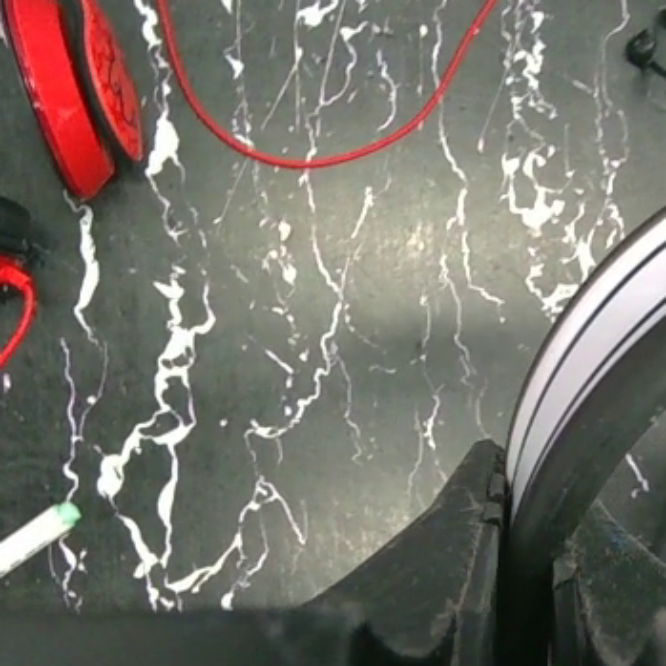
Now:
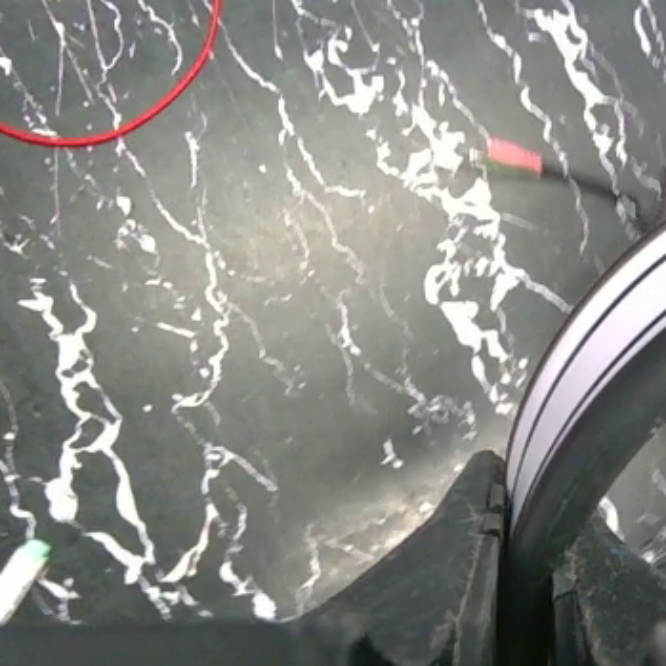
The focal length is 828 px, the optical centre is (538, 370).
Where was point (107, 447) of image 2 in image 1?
[172, 444]
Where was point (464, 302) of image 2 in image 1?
hidden
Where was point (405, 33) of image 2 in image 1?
[602, 170]
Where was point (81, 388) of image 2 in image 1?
[172, 381]
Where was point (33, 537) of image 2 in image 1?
[70, 500]
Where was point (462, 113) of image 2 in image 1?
hidden
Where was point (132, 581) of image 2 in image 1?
[140, 575]
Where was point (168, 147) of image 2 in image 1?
[346, 194]
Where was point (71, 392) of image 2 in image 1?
[163, 381]
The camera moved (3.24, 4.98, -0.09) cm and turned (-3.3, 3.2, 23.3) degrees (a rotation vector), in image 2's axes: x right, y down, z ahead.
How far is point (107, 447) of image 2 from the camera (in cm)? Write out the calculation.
In image 1: (172, 444)
Lens distortion: small
With the camera's turn undone = (172, 444) rotated by (3.3, -3.2, -23.3) degrees = (171, 549)
Parallax in y = 549 - 447 = 102 px
Pixels from centre = 549 - 370 = 179 px
Depth = (focal length * move down - pixels from centre * move ahead) / parallax = (828 * 4.98 - 179 * (-0.09)) / 102 = (4123.44 - (-16.11)) / 102 = 4139.55 / 102 = 40.6 cm
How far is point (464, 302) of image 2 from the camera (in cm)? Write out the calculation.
In image 1: hidden, so can't triangulate
Depth: about 46.8 cm
